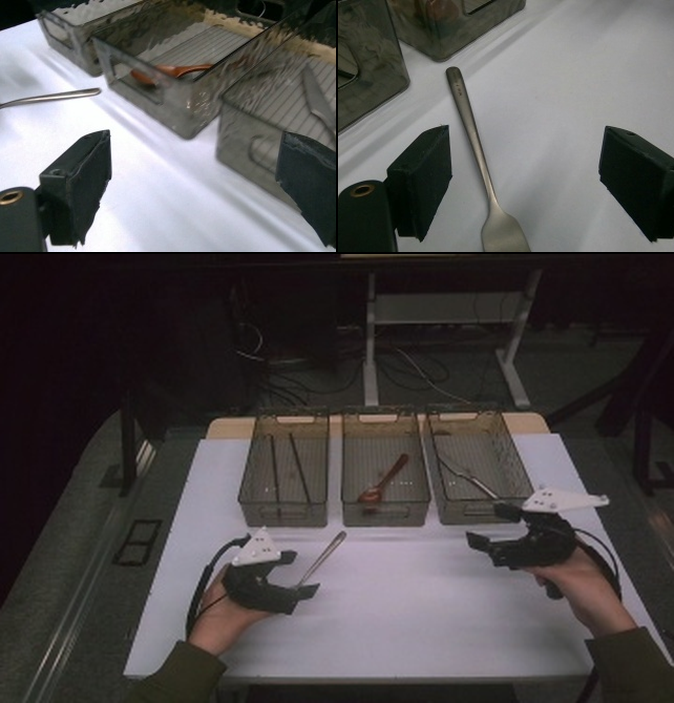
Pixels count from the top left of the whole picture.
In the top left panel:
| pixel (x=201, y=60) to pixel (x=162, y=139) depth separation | 0.100 m |
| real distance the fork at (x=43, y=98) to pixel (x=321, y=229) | 0.322 m |
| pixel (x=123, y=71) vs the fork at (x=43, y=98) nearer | pixel (x=123, y=71) |
